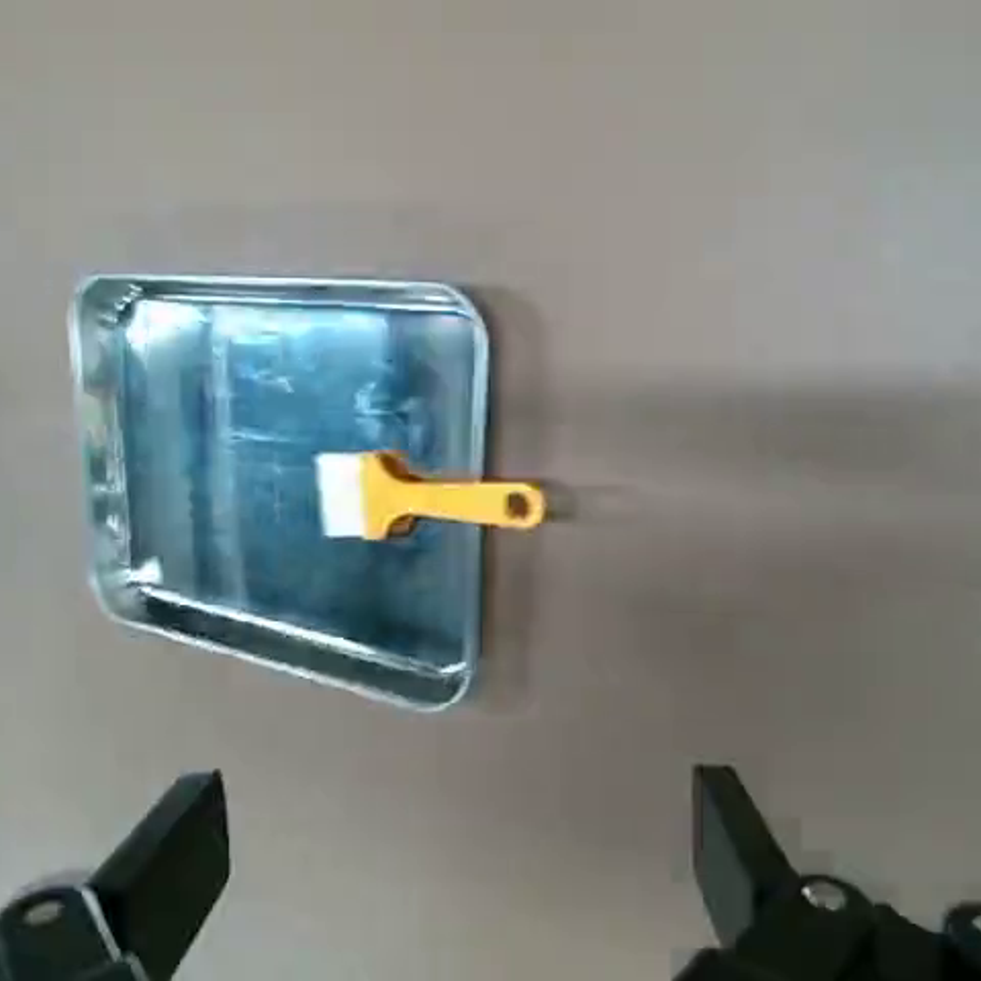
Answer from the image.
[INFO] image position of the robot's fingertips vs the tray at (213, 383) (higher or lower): Lower.
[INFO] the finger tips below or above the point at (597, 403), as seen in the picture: Below.
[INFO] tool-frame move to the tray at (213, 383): 0.157 m to the left, then 0.083 m up, then 0.293 m forward.
